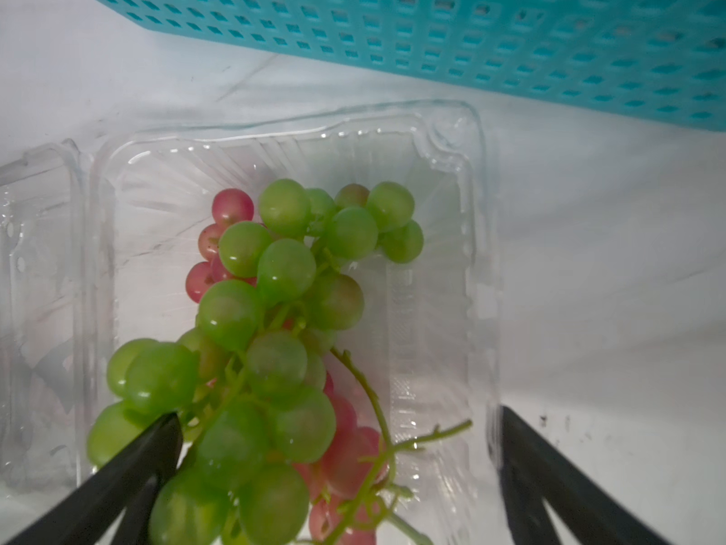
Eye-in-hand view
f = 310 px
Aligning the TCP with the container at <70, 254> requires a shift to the left.
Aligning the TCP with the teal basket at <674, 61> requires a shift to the right.
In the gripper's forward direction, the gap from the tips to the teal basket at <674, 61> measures 3.8 centimetres.
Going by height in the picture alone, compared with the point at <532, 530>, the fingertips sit higher.
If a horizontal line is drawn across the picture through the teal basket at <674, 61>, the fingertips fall below it.
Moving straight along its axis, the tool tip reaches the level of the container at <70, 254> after 8.8 centimetres.
